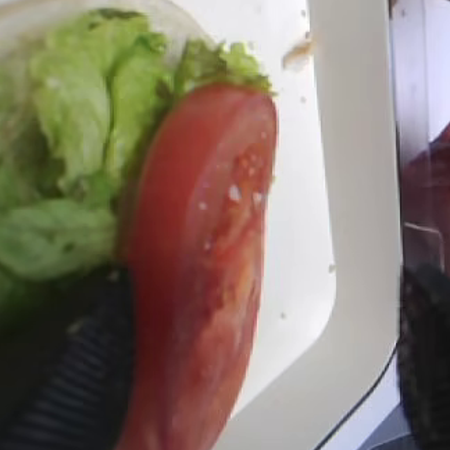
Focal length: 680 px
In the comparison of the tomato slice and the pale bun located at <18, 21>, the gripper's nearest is the tomato slice.
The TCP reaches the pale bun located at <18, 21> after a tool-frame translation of 4.8 cm left, 4.6 cm up and 2.9 cm forward.
